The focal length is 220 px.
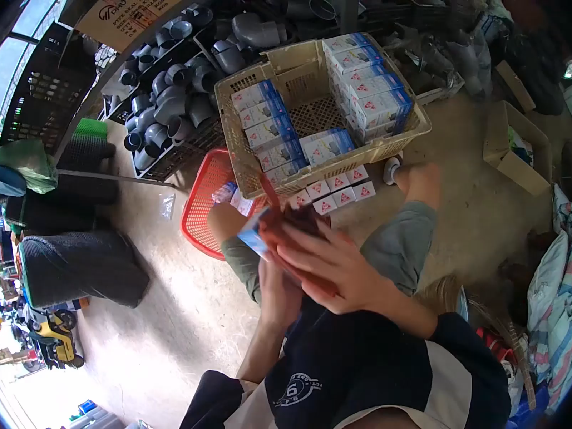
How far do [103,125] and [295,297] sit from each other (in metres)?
2.201

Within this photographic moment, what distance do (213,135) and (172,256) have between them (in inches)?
30.93

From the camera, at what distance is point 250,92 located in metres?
0.570

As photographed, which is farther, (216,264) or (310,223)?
(216,264)

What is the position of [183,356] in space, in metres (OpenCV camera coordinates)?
(-0.735, 1.025, 1.214)

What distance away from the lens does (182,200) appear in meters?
1.219

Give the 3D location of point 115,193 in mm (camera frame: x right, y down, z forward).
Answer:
(-1289, -164, 1285)

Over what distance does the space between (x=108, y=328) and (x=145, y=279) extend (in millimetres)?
1018

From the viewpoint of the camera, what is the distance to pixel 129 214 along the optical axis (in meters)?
1.263

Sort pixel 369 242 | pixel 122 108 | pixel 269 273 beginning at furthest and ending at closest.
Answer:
pixel 122 108
pixel 369 242
pixel 269 273

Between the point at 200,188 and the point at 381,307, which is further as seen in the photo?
the point at 200,188

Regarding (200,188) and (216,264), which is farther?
(216,264)

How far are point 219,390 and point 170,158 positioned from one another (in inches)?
39.14

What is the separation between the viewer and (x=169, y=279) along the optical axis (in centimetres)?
122.7

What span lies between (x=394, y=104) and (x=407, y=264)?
379 mm

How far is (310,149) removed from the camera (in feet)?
1.786

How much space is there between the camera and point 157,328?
1266 mm

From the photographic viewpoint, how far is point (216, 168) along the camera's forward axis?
98.1 cm

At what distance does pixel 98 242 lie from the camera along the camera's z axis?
106.5cm

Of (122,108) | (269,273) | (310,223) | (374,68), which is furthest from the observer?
(122,108)

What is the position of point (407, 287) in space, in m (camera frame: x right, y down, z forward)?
(0.300, 0.175, 0.458)

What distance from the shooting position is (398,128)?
0.503 m

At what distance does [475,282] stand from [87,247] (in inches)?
93.78
